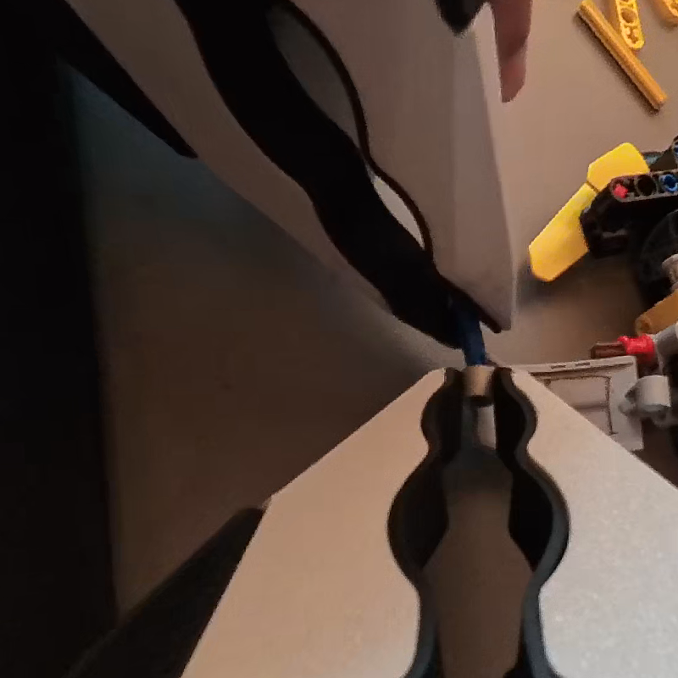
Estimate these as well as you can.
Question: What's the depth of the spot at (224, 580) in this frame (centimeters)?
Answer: 8.5

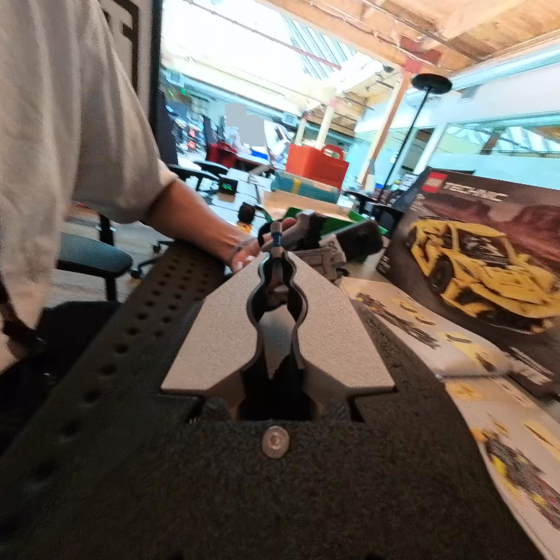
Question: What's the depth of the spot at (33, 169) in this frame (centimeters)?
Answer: 19.4

